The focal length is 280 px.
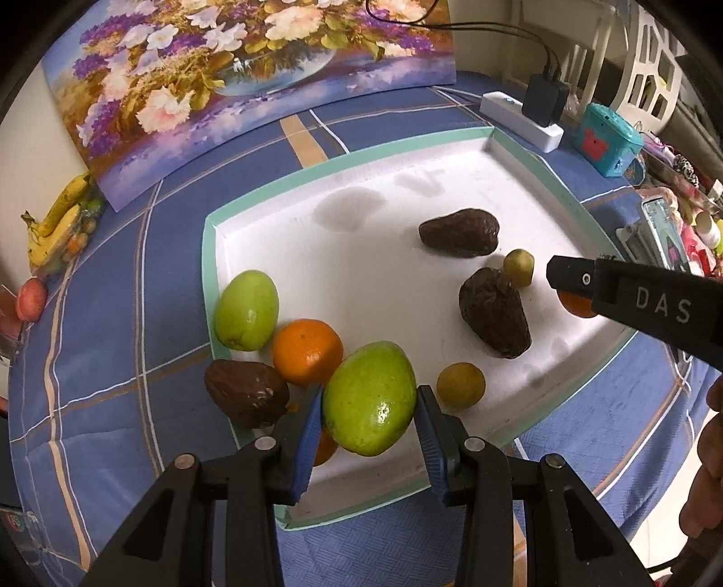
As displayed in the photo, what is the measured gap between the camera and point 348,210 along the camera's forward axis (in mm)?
220

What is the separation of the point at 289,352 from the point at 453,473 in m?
0.106

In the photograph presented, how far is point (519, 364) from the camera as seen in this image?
0.165 metres

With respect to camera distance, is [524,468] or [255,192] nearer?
[524,468]

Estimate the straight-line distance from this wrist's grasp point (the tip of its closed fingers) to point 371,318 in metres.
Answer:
0.064

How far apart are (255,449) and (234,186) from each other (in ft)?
0.882

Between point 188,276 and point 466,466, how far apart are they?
0.250m

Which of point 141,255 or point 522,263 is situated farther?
point 141,255

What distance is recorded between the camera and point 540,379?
15.9 centimetres

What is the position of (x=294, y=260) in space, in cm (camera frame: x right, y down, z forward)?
(-5.4, -4.4, 20.5)

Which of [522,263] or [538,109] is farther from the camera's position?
[538,109]

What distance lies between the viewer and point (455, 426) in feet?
0.289

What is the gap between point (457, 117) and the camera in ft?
0.911

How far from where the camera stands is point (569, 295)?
0.122 m

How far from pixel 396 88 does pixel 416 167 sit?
22.2cm

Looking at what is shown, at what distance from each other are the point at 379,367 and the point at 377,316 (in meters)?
0.077

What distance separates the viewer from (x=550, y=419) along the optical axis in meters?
0.149

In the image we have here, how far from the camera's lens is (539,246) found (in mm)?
196

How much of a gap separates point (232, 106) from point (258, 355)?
336mm

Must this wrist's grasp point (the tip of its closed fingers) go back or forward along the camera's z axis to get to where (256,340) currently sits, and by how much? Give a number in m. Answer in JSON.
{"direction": "forward", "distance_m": 0.027}

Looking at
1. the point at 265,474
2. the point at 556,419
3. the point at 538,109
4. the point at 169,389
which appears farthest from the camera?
the point at 538,109

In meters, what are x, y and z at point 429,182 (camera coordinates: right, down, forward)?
(0.059, -0.124, 0.227)

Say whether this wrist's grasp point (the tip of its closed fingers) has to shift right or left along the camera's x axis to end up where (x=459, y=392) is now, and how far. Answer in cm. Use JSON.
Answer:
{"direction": "right", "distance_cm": 5.1}

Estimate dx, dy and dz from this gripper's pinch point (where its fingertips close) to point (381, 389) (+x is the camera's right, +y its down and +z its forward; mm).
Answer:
(6, -7, -27)

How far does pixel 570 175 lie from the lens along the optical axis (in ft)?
0.756

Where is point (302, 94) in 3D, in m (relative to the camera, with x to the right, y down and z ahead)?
(-0.087, -0.308, 0.283)

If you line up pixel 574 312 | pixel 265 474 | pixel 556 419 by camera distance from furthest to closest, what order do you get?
pixel 556 419, pixel 574 312, pixel 265 474
